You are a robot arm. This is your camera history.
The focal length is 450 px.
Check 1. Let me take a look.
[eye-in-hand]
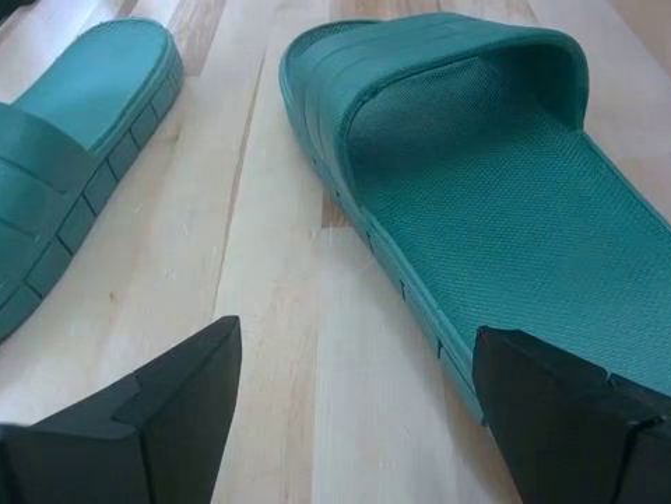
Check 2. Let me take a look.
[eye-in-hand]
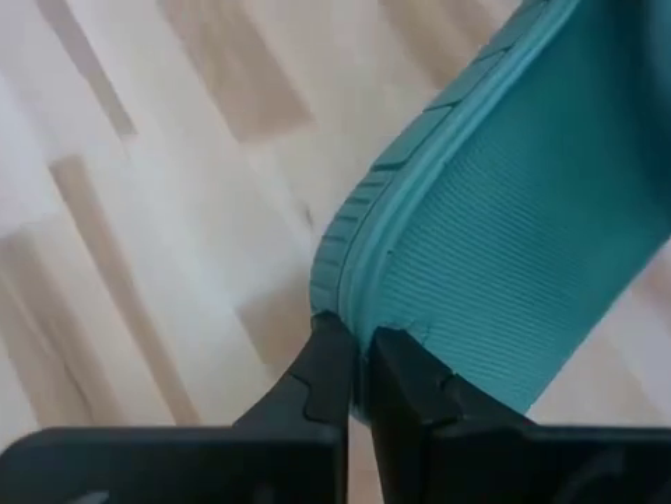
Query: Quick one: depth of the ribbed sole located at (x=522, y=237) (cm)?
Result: Around 16.0 cm.
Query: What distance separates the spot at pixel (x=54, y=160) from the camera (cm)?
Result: Around 20.0 cm.
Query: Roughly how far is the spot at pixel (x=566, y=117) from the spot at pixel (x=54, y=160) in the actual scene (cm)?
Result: Around 21.5 cm.
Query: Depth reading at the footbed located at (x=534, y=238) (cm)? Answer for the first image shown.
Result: Around 16.1 cm.
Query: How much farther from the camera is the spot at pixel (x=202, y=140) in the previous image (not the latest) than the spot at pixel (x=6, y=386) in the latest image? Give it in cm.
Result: 9.4 cm.
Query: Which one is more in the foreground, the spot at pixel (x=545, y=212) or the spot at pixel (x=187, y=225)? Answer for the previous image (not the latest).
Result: The spot at pixel (x=545, y=212).
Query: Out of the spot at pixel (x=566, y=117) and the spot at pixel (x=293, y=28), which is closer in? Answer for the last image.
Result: The spot at pixel (x=566, y=117).
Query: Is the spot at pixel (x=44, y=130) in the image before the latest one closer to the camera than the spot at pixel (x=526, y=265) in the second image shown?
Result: No.
